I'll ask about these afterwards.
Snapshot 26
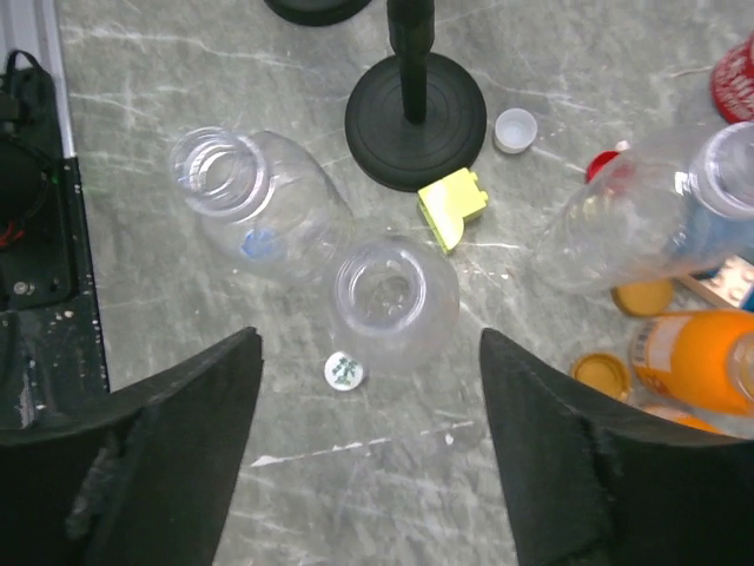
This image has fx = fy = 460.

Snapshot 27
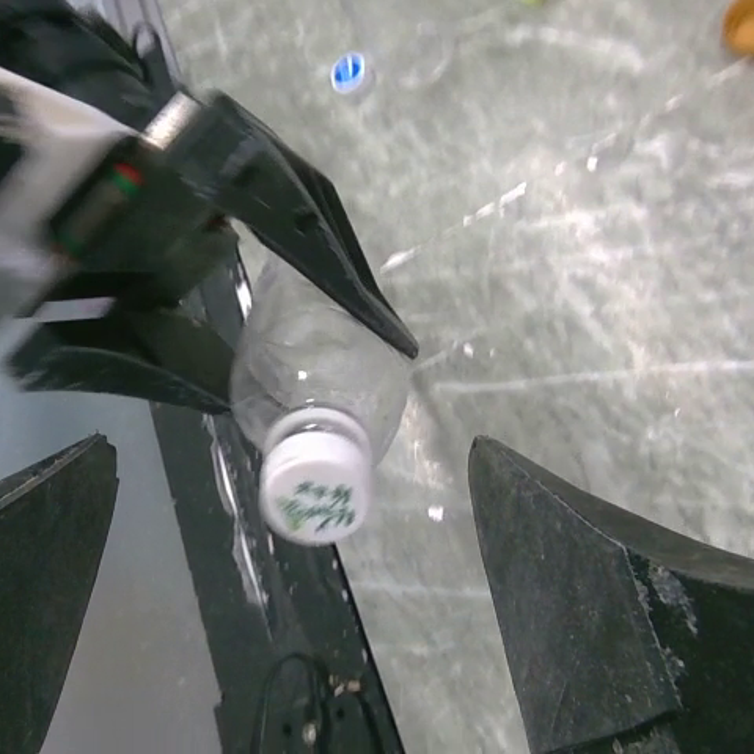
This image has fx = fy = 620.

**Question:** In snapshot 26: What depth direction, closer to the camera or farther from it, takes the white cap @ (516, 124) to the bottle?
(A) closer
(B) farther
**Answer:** A

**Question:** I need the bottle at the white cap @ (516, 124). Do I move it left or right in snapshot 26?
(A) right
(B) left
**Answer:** B

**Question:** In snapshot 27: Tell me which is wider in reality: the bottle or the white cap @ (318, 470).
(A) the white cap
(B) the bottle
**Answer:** B

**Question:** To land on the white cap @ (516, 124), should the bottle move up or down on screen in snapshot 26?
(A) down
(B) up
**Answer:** B

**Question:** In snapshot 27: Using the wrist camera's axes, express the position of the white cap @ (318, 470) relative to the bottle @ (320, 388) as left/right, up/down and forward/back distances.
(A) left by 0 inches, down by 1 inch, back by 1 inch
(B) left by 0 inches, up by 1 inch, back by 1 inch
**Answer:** A

